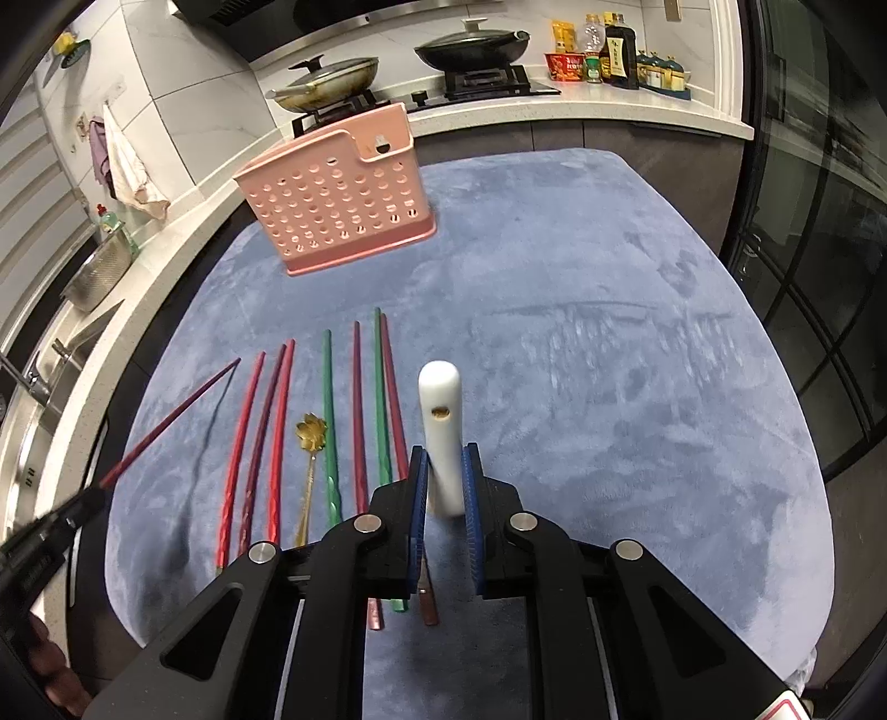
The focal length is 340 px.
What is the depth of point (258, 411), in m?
0.261
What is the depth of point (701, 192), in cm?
63.8
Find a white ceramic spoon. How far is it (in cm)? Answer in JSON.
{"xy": [441, 427], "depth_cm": 10.9}
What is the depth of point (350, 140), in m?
0.249
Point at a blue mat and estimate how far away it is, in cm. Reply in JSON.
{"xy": [610, 360], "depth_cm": 21.9}
